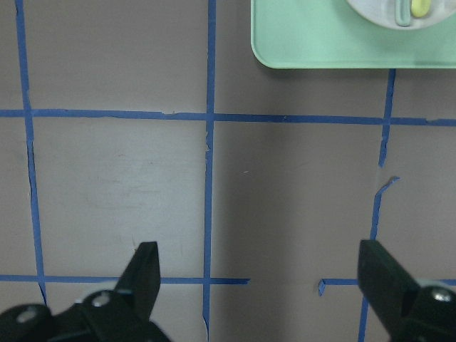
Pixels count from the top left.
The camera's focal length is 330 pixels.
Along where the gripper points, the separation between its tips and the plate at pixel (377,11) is 303 millimetres.
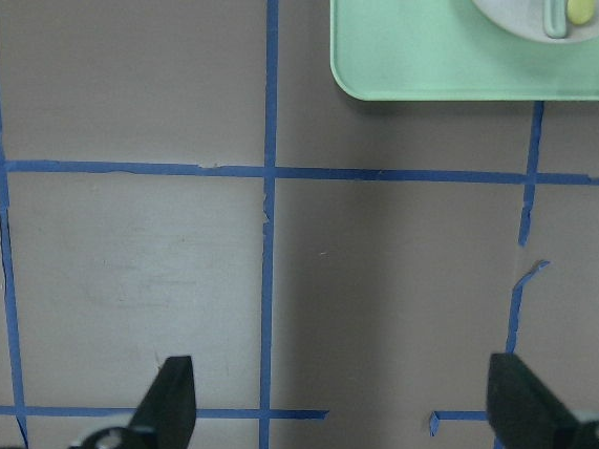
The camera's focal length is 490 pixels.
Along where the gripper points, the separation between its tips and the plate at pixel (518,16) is 300 millimetres.
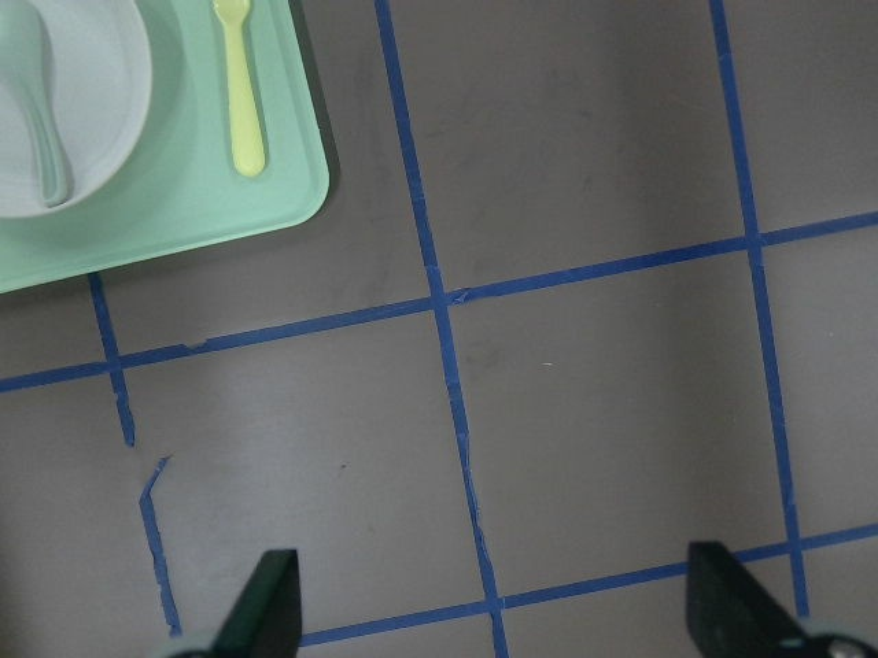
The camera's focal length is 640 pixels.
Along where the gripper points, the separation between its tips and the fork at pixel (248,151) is 311 millimetres.
